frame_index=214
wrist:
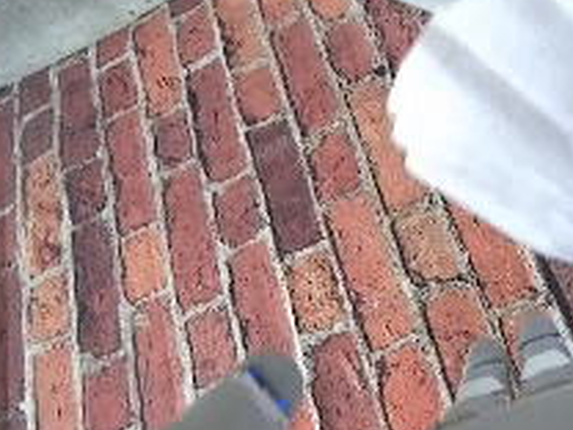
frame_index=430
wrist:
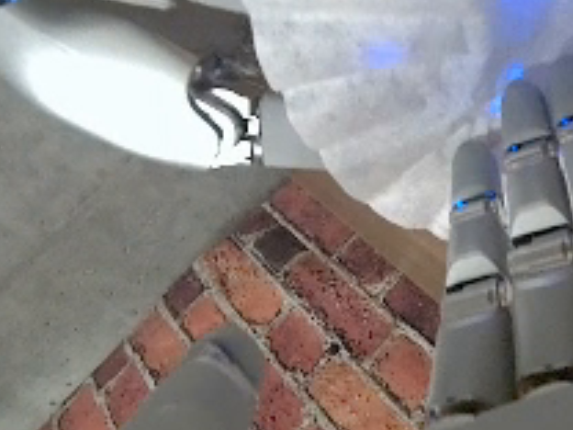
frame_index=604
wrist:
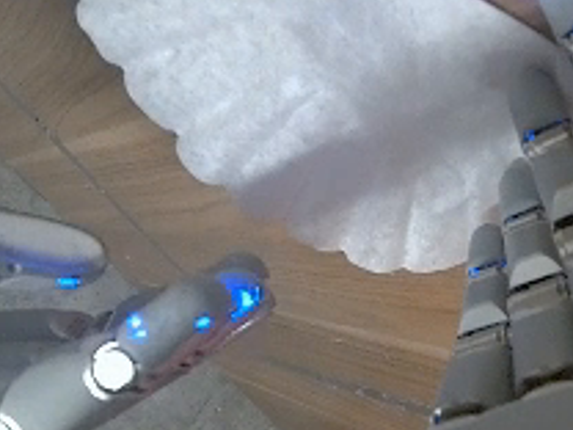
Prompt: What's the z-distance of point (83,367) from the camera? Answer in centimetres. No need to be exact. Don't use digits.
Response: Seventeen centimetres.

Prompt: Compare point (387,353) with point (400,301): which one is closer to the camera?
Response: Point (400,301).

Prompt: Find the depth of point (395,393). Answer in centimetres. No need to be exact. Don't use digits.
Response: Thirty-seven centimetres.

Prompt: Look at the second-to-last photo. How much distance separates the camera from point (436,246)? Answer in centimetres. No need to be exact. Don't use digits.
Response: Fifty-four centimetres.

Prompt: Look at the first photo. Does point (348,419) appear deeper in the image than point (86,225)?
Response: No.

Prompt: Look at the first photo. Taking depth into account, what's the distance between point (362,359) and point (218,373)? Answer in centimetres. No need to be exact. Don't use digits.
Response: Seventeen centimetres.

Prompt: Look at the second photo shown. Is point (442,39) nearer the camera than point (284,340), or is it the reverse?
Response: Point (442,39).

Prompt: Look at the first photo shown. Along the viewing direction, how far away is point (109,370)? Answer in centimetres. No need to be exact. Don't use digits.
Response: Eighty-two centimetres.

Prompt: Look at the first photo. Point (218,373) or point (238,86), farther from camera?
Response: Point (238,86).

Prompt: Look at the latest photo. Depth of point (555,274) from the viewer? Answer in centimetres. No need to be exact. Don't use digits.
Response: Ten centimetres.

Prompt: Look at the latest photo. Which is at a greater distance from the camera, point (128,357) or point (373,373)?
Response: Point (373,373).

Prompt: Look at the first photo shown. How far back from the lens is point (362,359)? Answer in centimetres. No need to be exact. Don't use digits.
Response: Sixty-seven centimetres.

